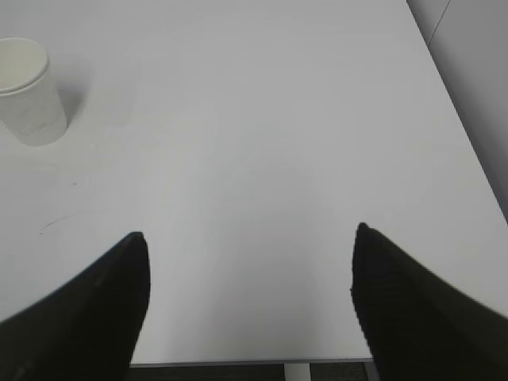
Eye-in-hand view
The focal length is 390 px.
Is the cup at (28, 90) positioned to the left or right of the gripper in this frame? left
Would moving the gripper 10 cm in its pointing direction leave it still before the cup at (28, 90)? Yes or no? yes
